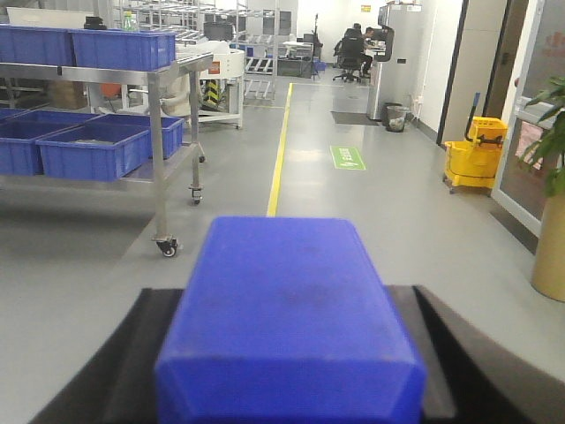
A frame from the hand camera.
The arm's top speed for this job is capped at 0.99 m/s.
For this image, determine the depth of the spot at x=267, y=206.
2.76 m
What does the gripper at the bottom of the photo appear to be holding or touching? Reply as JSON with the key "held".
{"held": "blue block-like object"}
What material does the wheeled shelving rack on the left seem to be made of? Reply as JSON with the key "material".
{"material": "metal"}
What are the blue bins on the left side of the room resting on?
A metal rack's shelves
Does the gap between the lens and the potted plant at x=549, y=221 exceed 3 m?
No
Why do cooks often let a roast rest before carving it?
Resting helps the meat keep more of its juices when it is cut.
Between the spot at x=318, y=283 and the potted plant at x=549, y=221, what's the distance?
2.19 m
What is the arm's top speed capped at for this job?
0.99 m/s
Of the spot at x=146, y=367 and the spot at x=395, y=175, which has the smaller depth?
The spot at x=146, y=367
